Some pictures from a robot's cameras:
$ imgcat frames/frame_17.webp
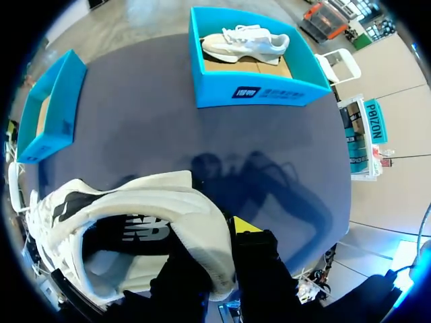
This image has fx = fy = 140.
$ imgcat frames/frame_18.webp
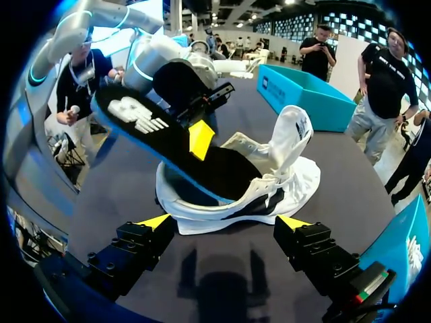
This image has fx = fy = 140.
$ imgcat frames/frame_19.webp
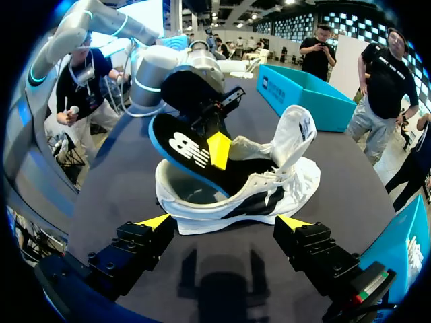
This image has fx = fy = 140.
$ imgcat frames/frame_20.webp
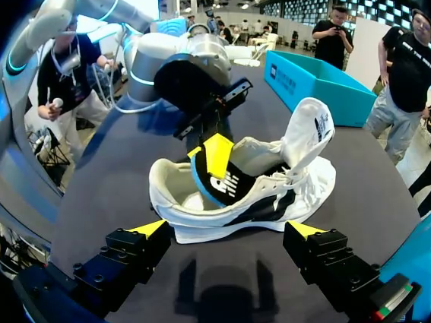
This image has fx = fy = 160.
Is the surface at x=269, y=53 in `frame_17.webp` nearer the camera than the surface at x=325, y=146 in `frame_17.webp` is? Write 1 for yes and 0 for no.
1
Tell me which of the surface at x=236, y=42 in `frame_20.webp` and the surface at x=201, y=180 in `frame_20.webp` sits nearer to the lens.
the surface at x=201, y=180 in `frame_20.webp`
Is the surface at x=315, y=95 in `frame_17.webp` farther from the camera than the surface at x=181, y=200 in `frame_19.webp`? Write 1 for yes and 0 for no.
1
